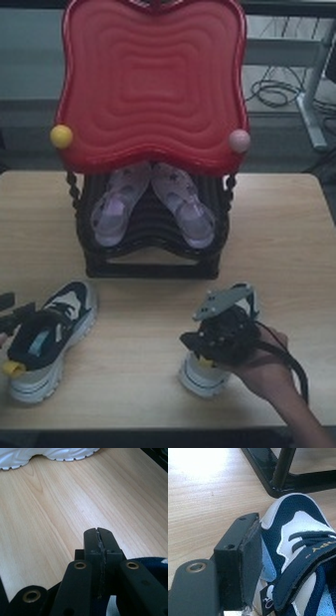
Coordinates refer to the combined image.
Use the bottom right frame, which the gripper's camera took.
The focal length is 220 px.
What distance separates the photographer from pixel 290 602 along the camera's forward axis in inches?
5.06

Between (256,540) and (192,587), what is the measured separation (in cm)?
3.8

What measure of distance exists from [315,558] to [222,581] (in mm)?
66

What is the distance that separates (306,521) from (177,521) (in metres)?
0.133

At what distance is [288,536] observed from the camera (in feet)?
0.600

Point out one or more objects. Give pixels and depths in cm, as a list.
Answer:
- black shoe rack (326, 469): 34.4 cm

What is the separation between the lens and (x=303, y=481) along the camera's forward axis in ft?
0.972

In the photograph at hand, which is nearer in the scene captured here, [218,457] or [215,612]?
[215,612]

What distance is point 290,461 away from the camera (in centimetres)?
24.9

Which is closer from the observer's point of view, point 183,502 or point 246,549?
point 246,549

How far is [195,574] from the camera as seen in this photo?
75 mm

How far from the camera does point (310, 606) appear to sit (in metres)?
0.123

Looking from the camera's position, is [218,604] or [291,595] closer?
[218,604]

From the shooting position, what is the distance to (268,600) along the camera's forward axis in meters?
0.152

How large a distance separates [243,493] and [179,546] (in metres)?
0.103

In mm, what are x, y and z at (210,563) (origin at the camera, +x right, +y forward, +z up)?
(-14, 80, -11)

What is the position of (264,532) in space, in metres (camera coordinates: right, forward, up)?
(0.011, 0.194, 0.000)

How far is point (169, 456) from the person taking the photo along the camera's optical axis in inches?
11.76
